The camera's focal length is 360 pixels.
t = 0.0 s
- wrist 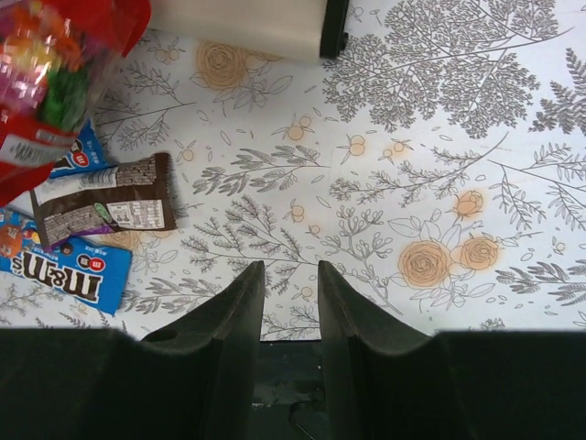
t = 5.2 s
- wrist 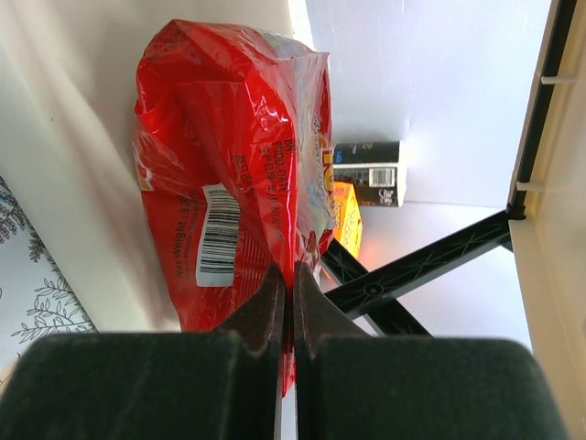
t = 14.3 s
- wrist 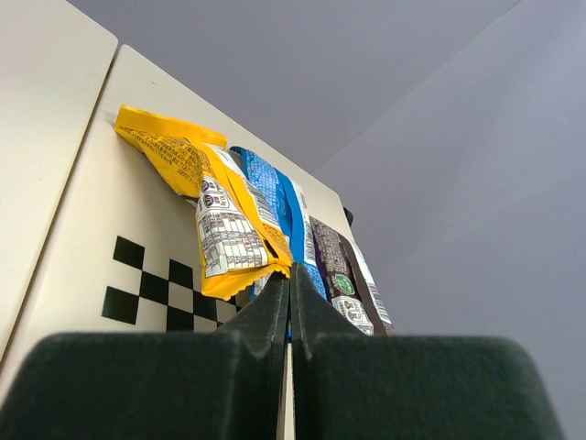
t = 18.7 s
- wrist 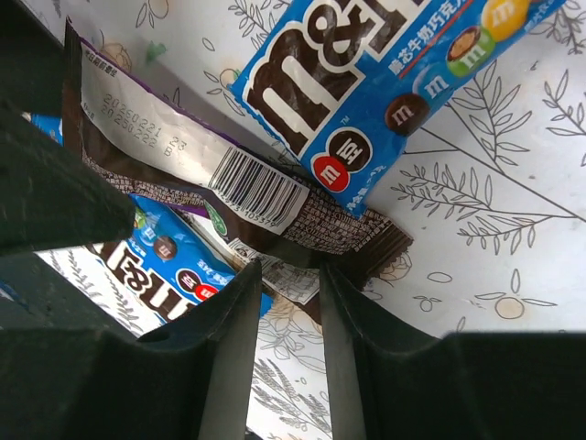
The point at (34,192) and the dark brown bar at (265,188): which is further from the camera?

the dark brown bar at (265,188)

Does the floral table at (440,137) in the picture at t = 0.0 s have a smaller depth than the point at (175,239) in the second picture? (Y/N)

N

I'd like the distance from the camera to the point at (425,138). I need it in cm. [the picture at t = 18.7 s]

11.7cm

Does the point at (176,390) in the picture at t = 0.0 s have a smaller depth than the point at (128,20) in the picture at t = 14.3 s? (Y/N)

Y

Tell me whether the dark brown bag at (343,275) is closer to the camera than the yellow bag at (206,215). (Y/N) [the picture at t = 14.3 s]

N

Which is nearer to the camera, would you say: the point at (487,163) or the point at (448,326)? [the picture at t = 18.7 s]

the point at (487,163)

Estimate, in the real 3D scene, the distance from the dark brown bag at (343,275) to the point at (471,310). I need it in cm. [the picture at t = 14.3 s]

35.4cm

